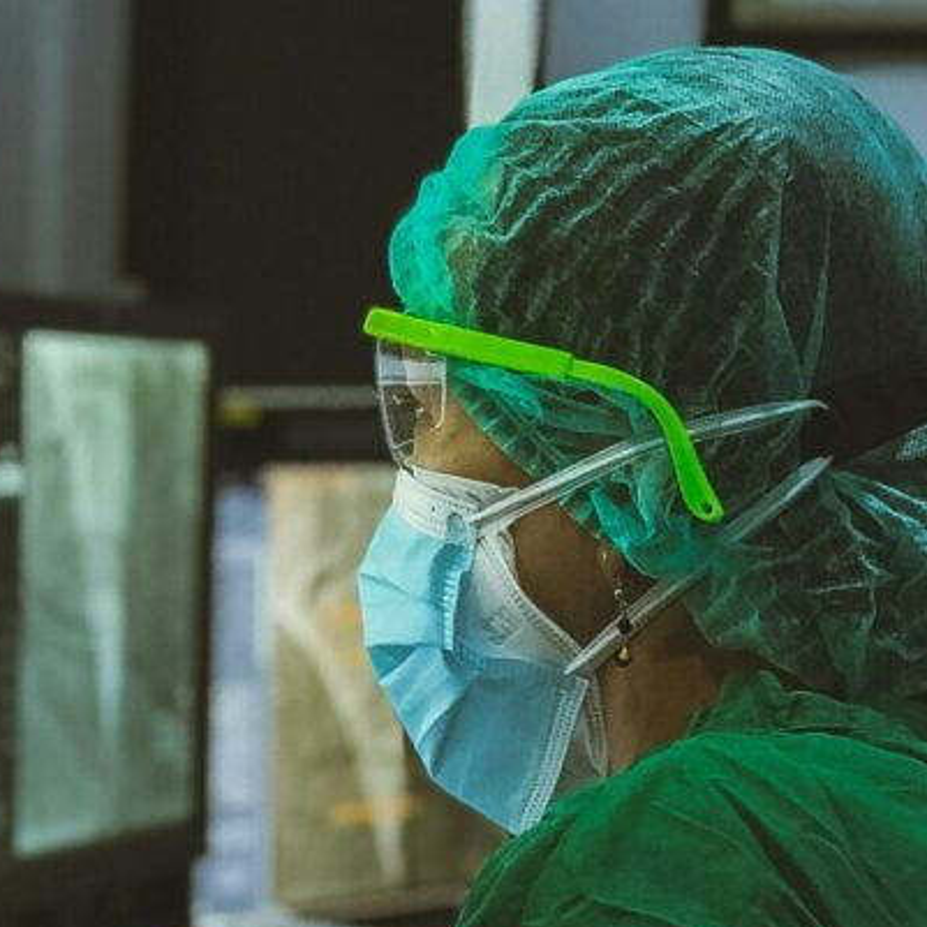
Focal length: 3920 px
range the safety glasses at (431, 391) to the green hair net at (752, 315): 0.13 metres
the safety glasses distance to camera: 1.32 metres
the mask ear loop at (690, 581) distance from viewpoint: 1.29 metres
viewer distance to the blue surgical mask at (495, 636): 1.33 metres
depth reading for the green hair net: 1.24 metres
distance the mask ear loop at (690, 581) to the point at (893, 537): 0.07 metres
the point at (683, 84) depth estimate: 1.27 metres
